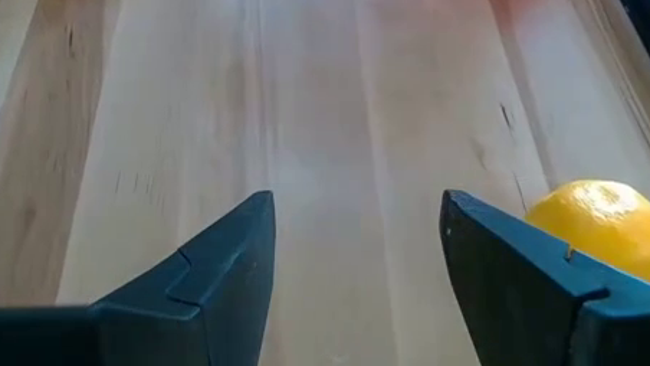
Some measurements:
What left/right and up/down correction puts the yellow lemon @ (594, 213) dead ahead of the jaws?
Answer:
Right by 4 inches; down by 1 inch
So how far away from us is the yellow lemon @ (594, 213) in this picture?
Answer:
7 inches
